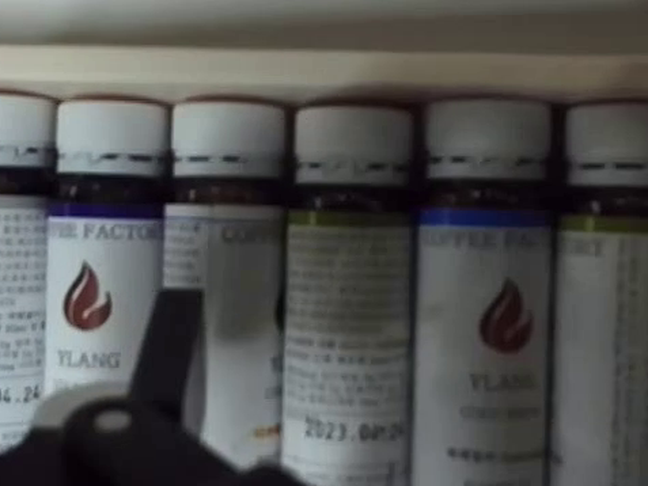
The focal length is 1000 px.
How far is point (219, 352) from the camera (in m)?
0.174
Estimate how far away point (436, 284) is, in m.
0.166
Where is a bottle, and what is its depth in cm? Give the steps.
Pixel: (480, 401)
Opposite edges: (416, 316), (549, 321)
Span in pixels = √((549 − 416)² + (321 − 316)²) = 133 px
Actual span ≈ 2.2 cm
Depth = focal length × actual span / span in pixels = 1000 × 2.2 / 133 = 16.5 cm
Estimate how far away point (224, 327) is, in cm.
17.4
